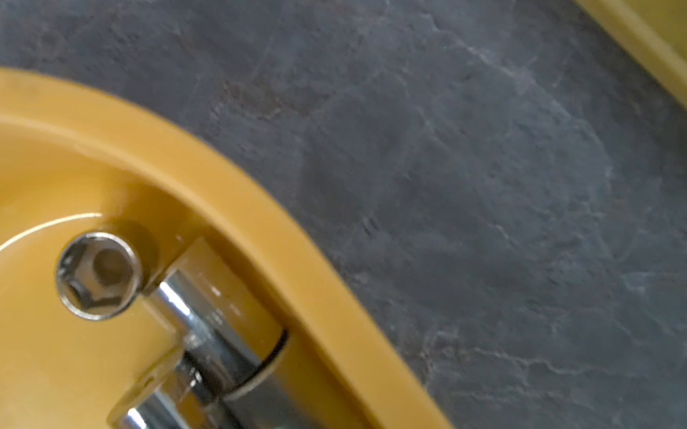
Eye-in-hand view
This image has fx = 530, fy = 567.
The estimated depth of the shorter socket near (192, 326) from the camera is 102 millimeters.
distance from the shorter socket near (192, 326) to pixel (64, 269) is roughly 27 millimeters
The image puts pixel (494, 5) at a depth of 128 millimeters.
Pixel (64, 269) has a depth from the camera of 98 millimeters.
